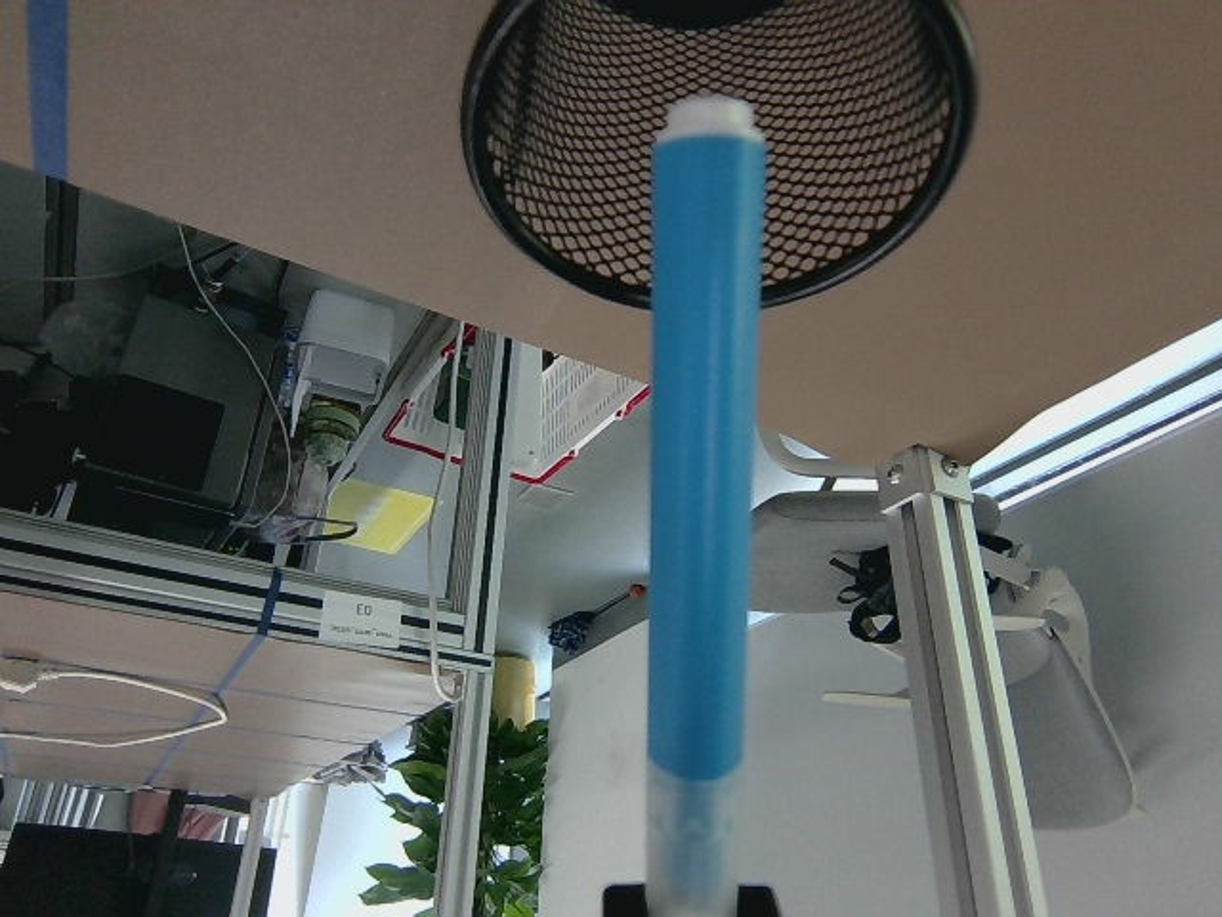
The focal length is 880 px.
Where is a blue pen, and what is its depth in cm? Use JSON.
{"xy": [711, 144], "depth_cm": 9.0}
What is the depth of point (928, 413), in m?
0.427
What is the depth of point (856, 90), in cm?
20.3
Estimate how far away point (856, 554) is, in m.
1.636
